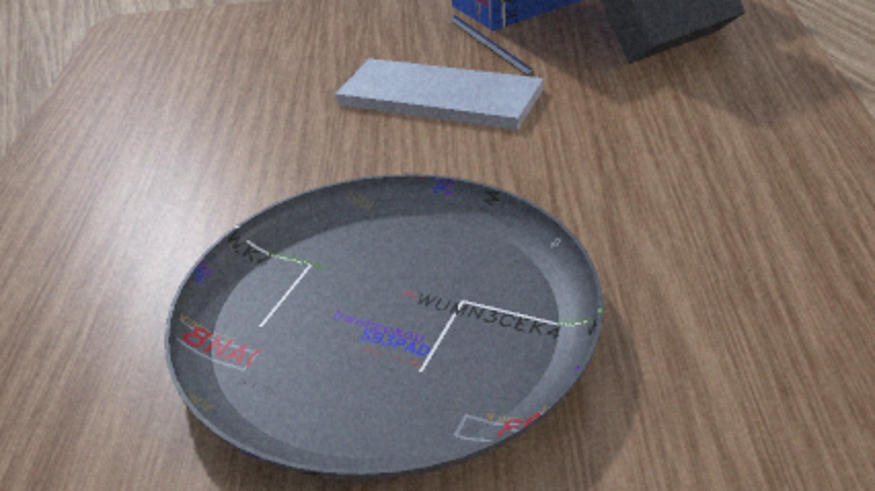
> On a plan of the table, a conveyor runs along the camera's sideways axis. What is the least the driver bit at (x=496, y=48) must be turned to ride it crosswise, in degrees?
25°
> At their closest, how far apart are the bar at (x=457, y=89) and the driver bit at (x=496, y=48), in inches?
0.3 inches
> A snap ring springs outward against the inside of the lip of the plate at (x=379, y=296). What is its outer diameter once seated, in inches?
5.2 inches
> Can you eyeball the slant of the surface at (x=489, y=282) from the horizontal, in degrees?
0°
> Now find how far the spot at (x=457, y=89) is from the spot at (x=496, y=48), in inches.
1.8 inches
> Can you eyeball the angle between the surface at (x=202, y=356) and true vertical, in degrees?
69°
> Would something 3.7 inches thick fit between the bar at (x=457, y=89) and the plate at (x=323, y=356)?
no
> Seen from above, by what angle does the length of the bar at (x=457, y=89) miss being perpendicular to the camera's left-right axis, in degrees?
65°
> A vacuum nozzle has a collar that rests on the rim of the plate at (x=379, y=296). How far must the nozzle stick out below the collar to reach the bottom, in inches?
0.4 inches
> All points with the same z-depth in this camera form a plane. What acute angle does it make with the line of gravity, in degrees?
38°
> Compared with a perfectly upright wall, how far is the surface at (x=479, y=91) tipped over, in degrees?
90°
